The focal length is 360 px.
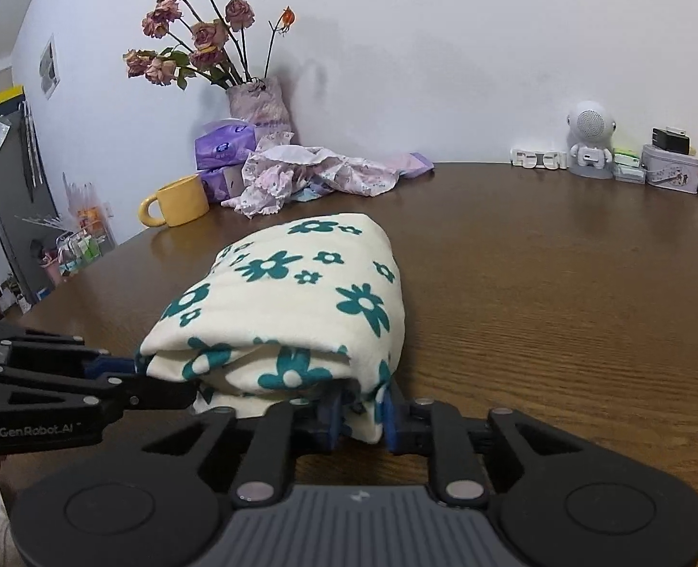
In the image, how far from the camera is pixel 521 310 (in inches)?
9.02

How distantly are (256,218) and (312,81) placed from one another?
1.357 feet

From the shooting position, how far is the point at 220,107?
2.924 feet

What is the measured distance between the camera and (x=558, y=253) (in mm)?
287

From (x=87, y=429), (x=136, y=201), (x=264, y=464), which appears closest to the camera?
(x=264, y=464)

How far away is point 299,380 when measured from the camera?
12.7 centimetres

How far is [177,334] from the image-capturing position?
0.135m

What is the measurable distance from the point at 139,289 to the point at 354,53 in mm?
617

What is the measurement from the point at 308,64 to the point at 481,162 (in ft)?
1.462

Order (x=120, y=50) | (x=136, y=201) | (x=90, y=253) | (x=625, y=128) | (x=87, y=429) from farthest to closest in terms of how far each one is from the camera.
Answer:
1. (x=90, y=253)
2. (x=136, y=201)
3. (x=120, y=50)
4. (x=625, y=128)
5. (x=87, y=429)

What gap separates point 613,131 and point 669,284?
38.3 centimetres

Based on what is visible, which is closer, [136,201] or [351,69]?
[351,69]

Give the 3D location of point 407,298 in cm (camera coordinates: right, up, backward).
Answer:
(4.4, -1.1, -26.9)

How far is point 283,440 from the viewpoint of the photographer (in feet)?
0.255

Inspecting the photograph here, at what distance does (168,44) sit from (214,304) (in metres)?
1.106

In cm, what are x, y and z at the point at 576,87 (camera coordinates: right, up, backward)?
(40.1, 36.0, -47.5)

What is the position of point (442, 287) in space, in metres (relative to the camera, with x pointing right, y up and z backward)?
(0.073, -0.003, -0.274)

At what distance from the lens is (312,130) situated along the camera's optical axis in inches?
31.35

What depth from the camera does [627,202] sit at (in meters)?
0.370

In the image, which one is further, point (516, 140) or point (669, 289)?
point (516, 140)

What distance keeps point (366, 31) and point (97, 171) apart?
155.1 cm

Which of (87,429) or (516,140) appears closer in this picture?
(87,429)

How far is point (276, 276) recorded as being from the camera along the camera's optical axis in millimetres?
156
